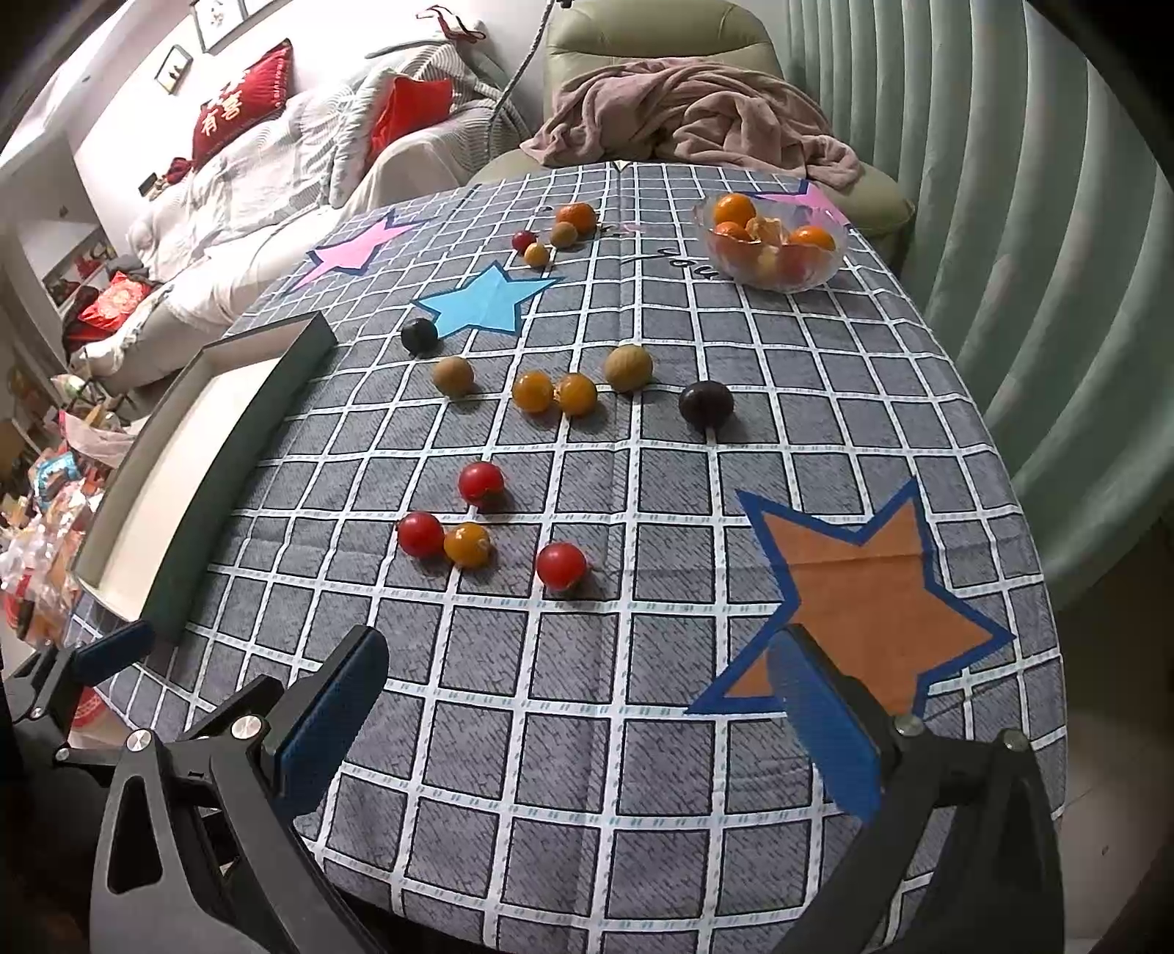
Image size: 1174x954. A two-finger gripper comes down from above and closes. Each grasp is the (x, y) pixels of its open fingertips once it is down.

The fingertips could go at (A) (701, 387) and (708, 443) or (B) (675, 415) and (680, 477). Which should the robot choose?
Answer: A

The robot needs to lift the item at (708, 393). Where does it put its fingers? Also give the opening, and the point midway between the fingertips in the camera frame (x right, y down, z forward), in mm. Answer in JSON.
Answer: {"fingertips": [[702, 459], [714, 376]], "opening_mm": 63, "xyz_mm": [69, -46, 225]}

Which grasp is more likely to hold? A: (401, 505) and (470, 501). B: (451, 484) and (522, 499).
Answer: B

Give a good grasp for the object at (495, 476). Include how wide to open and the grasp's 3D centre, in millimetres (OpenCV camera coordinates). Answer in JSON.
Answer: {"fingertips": [[448, 467], [526, 520]], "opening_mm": 57, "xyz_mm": [-45, -5, 218]}

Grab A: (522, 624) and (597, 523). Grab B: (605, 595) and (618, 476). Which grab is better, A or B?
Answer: A

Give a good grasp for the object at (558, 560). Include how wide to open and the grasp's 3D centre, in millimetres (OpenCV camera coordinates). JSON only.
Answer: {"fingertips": [[517, 589], [608, 554]], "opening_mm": 41, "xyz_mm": [-6, 30, 188]}

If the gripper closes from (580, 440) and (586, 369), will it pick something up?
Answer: Yes

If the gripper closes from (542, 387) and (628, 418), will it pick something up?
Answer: No

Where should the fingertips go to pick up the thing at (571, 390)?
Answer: [[570, 366], [586, 445]]

